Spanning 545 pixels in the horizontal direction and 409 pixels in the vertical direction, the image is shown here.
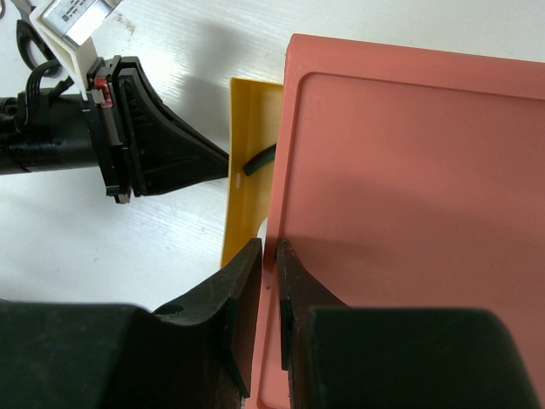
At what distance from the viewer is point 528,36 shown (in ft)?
0.949

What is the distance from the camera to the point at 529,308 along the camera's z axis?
5.71 inches

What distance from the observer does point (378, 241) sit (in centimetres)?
14.4

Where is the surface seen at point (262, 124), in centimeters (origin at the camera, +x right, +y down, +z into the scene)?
(-1.0, -7.6, 32.7)

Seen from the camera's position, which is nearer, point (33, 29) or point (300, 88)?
point (300, 88)

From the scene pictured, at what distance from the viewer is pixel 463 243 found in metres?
0.141

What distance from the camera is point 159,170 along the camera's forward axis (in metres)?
0.279

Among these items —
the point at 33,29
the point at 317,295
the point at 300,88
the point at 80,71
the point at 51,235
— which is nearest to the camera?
the point at 317,295

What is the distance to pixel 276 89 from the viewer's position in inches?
12.42

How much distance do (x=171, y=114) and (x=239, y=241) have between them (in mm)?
150

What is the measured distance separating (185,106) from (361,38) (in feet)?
0.613

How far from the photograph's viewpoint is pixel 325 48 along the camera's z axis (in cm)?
11.9

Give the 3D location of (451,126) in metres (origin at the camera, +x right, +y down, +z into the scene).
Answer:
(0.067, -0.029, 0.126)

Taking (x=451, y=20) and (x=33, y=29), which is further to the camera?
(x=33, y=29)

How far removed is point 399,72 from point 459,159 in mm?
42

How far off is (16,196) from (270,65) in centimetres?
34.9

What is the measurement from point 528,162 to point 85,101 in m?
0.248

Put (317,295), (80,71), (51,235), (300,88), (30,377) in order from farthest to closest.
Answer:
(51,235)
(80,71)
(300,88)
(317,295)
(30,377)

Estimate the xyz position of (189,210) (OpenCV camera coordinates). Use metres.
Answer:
(-0.093, 0.007, 0.389)

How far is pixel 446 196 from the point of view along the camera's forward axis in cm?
13.5

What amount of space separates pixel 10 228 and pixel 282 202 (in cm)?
45.0

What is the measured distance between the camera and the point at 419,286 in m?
0.148

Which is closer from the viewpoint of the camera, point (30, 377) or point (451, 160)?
point (30, 377)
